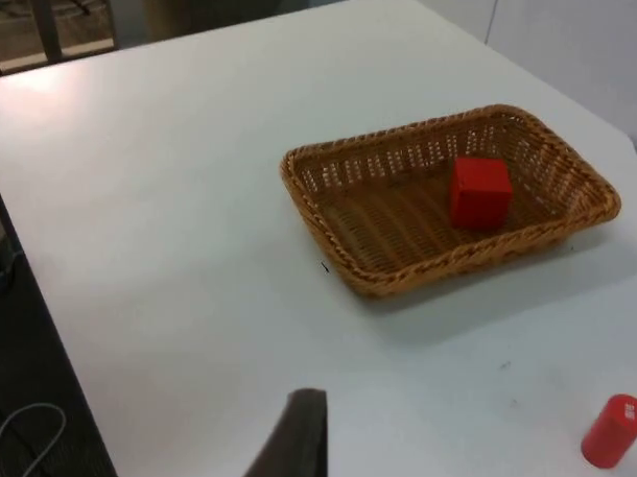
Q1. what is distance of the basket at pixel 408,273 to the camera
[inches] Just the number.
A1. 20.6

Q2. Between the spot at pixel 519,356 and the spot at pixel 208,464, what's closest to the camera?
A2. spot at pixel 208,464

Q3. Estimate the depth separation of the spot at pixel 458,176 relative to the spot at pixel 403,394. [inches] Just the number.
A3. 3.9

